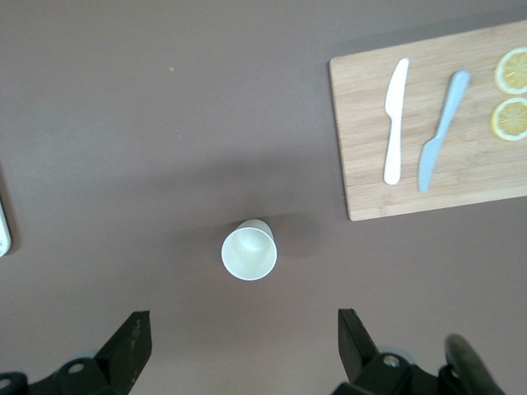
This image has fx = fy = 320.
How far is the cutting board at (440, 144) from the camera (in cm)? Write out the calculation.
True size ≈ 24.0 cm
Edges: (425, 40), (450, 206)
Apparent size = √((450 − 425)² + (206 − 40)²) = 168 px
Distance from the camera = focal length × true size ÷ apparent size = 320 × 24.0 ÷ 168 = 45.7 cm
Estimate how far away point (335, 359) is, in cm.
55.0
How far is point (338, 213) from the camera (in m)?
0.497
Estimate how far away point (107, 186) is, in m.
0.511
